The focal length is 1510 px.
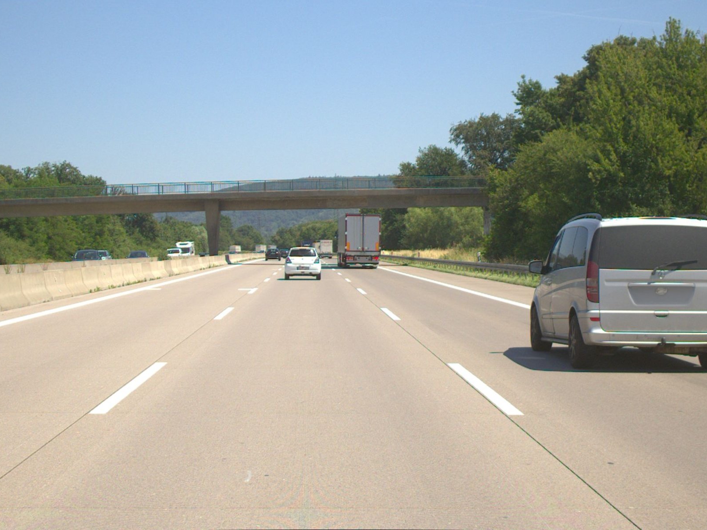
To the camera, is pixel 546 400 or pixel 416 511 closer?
pixel 416 511

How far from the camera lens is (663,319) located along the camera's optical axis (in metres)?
16.9

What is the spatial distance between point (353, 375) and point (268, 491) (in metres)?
8.45

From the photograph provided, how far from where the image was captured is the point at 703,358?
17.2 meters

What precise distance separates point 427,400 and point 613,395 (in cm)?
205

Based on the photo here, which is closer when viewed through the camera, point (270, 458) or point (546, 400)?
point (270, 458)

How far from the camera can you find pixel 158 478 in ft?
32.4

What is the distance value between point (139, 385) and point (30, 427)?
3608mm

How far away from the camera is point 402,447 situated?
11478 millimetres

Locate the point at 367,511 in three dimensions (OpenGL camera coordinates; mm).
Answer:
(83, -1409, -8723)

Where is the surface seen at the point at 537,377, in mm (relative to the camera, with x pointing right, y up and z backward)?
(2126, -1295, -17570)

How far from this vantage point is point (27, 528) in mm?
8038

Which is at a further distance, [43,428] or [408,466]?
[43,428]

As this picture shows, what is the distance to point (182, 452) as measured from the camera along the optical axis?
11116mm

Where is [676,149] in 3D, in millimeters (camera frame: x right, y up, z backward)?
(15576, 5517, -73137)

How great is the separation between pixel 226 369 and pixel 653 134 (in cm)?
5715

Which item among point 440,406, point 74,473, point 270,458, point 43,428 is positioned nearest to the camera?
point 74,473

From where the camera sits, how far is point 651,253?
55.6 ft

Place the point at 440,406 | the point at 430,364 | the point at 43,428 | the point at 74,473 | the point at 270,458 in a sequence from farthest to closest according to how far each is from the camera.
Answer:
the point at 430,364 → the point at 440,406 → the point at 43,428 → the point at 270,458 → the point at 74,473

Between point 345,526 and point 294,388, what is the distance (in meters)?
7.74

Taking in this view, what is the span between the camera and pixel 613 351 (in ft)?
56.9

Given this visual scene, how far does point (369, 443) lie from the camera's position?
38.2 feet

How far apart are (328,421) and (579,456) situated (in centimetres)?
274
